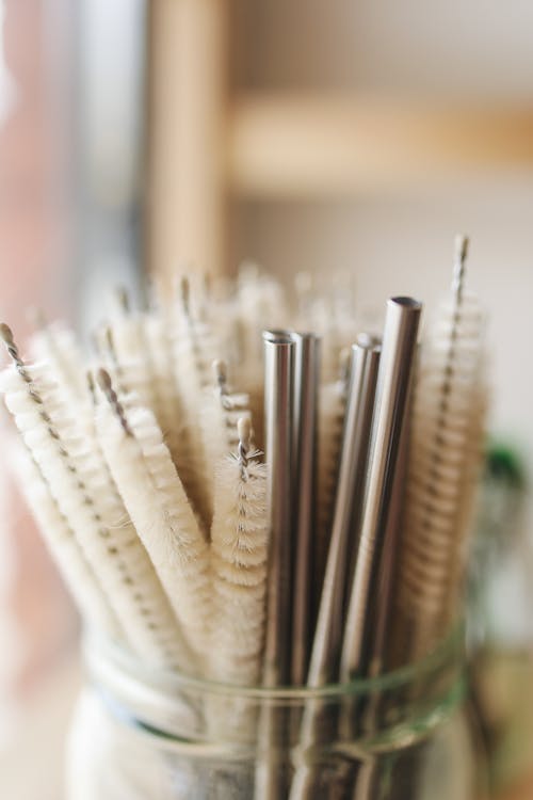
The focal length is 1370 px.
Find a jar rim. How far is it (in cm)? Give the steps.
Position in the image: (278, 693)
Opposite edges: (90, 671), (461, 665)
Size in pixels = √((461 - 90)² + (671 - 665)²) = 371 px
Actual size ≈ 7.5 cm
Distance = focal length · actual size / size in pixels = 1370 · 7.5 / 371 = 27.7 cm
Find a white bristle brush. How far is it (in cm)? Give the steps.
Position in the image: (442, 465)
Opposite edges: (417, 657), (465, 241)
Size in pixels = √((465 - 417)² + (657 - 241)²) = 419 px
Actual size ≈ 8.7 cm
Distance = focal length · actual size / size in pixels = 1370 · 8.7 / 419 = 28.4 cm
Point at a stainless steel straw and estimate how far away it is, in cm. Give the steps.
Position in the image: (378, 477)
Opposite edges: (346, 678), (404, 298)
Size in pixels = √((404 - 346)² + (678 - 298)²) = 384 px
Actual size ≈ 7.2 cm
Distance = focal length · actual size / size in pixels = 1370 · 7.2 / 384 = 25.7 cm
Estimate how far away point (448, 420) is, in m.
0.279
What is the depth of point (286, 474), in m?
0.264
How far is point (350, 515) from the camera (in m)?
0.271
